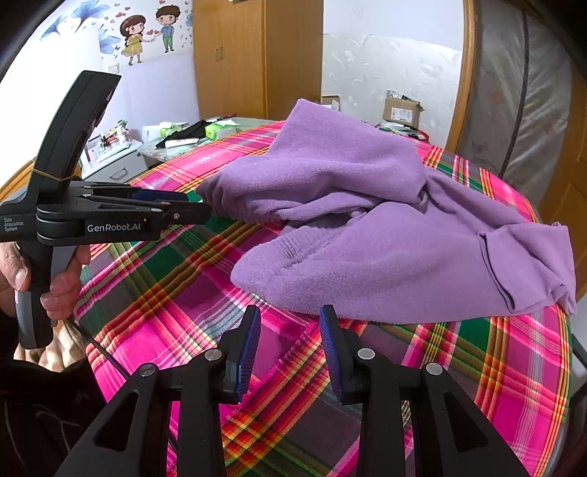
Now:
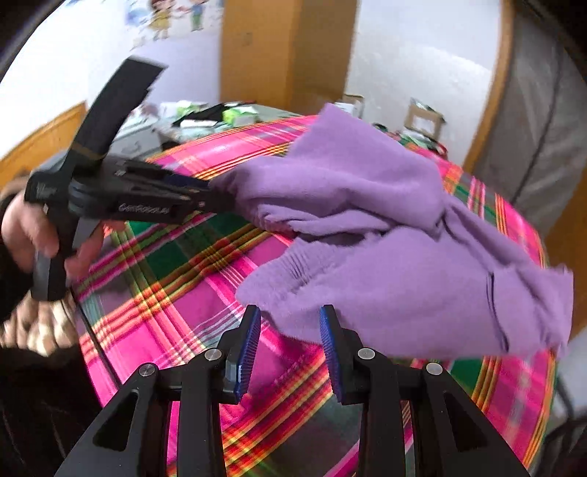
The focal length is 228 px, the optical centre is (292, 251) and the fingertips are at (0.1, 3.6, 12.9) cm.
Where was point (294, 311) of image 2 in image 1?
[288, 283]
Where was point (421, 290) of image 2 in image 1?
[414, 257]
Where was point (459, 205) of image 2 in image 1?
[441, 176]
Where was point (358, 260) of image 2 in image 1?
[347, 236]
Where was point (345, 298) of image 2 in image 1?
[336, 269]
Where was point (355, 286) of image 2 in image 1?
[346, 258]
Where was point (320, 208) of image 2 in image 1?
[304, 194]
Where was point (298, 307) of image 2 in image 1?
[292, 280]
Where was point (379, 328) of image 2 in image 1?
[375, 294]
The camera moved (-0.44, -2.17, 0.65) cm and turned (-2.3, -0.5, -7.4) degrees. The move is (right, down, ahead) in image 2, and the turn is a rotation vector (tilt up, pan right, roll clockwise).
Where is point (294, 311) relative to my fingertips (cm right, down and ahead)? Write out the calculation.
In image 1: (288, 283)
Lens distortion: small
Corrected for the turn = (288, 283) rotated by (2.3, 0.5, 7.4) degrees = (287, 273)
Disparity in y = 273 - 311 = -38 px
Pixels from centre = 273 - 251 = 22 px
Depth = (focal length * move down - pixels from centre * move ahead) / disparity = (228 * (-2.17) - 22 * 0.65) / (-38) = (-494.76 - 14.3) / (-38) = -509.06 / (-38) = 13.4 cm
Right of the camera = (x - centre x) * depth / focal length = (294 - 292) * 13.4 / 228 = 0.1 cm
Down from the camera = (y - centre y) * depth / focal length = (311 - 251) * 13.4 / 228 = 3.5 cm
Offset = (right, down, depth) - fingertips = (0.1, 3.5, 13.4) - (0.1, 3.6, 12.9) = (0.0, -0.1, 0.5) cm
Between the fingers? yes
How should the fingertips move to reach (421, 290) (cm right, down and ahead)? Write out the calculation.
In image 1: (414, 257)
Lens distortion: too large to triangulate
Depth by eye: about 15.3 cm
Right of the camera: about 9.9 cm
Down from the camera: about 3.0 cm
Offset = (right, down, depth) - fingertips = (9.9, 3.0, 15.3) - (0.1, 3.6, 12.9) = (9.8, -0.6, 2.4) cm
Between the fingers? no
